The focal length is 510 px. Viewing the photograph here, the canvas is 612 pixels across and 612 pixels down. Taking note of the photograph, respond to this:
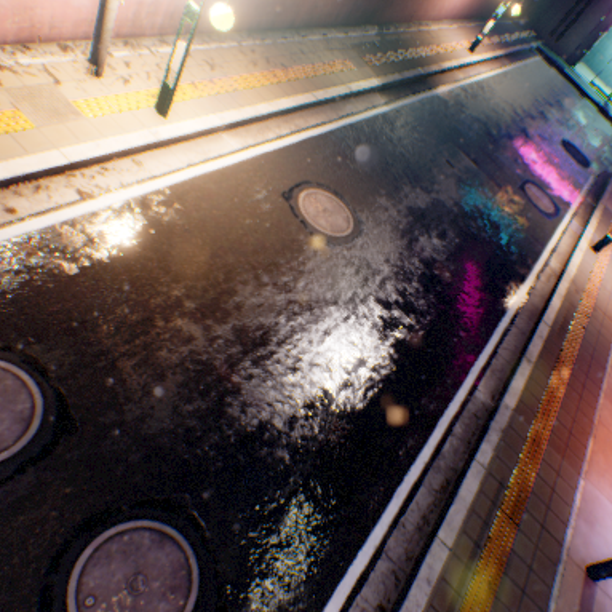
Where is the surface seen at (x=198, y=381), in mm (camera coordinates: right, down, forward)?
(-1159, 841, 5809)

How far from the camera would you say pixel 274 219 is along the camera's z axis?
7985 mm

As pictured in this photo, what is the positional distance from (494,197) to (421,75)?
4335 mm

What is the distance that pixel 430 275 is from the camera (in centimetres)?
910

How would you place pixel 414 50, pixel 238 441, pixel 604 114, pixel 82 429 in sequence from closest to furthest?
pixel 82 429
pixel 238 441
pixel 414 50
pixel 604 114

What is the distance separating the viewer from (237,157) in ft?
27.7

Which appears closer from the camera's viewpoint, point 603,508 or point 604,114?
point 603,508

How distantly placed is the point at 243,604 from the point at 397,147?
9508mm

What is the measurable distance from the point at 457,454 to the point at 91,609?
468 centimetres

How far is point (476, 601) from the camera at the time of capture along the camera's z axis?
5.49m

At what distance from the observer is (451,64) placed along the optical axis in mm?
15906

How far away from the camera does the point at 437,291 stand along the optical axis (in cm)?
890

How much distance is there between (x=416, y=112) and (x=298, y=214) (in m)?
6.51

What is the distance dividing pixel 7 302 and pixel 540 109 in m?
19.5

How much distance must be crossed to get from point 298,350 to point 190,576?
9.54ft

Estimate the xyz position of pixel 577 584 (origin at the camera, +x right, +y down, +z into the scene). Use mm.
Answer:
(3543, 3613, 6266)

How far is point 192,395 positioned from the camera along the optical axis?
5.67 m

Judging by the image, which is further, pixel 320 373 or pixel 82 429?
pixel 320 373

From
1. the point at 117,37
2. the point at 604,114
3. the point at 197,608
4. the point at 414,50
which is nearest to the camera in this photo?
the point at 197,608

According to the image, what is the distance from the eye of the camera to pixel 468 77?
16.7 meters

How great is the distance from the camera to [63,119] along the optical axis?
6.89m

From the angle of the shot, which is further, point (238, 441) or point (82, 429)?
point (238, 441)

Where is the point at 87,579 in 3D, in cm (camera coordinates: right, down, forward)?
(-176, 224, 431)
